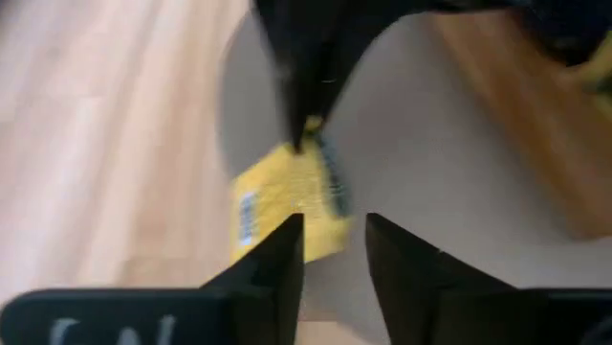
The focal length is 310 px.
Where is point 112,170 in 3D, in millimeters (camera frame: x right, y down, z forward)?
(-120, -3, 187)

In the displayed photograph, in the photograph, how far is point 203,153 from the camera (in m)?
0.19

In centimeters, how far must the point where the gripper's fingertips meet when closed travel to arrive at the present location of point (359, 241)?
6.6

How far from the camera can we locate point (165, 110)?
0.21 m

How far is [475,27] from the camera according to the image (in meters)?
0.21

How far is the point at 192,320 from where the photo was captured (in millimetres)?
34

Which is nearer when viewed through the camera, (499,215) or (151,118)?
(499,215)

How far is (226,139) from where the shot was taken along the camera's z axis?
19.6 cm

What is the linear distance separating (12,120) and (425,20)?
1.005 ft

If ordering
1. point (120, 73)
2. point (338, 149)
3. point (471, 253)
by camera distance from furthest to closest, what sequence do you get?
point (120, 73)
point (338, 149)
point (471, 253)

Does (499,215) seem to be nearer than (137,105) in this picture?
Yes

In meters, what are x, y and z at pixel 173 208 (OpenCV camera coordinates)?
(-0.078, 0.019, 0.178)

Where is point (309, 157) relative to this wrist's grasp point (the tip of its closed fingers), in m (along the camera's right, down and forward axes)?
(-0.010, -0.027, 0.028)

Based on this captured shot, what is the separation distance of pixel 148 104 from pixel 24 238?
4.06 inches

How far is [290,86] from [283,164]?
0.122 ft

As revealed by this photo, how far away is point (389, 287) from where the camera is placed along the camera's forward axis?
0.08 meters

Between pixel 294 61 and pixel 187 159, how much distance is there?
0.349 ft

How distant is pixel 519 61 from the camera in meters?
0.18

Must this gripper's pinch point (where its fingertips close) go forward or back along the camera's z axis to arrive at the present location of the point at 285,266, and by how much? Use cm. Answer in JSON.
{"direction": "back", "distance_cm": 4.2}

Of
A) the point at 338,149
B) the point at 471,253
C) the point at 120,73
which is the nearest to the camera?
the point at 471,253

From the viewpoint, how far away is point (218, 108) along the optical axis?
206 mm

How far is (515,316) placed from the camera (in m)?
0.04

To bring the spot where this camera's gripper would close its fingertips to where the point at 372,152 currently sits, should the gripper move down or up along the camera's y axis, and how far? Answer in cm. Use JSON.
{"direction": "up", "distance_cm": 3.3}

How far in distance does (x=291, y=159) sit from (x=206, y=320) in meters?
0.11

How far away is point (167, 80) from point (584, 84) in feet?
0.82

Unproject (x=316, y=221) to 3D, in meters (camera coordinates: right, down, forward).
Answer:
(0.003, 0.019, 0.125)
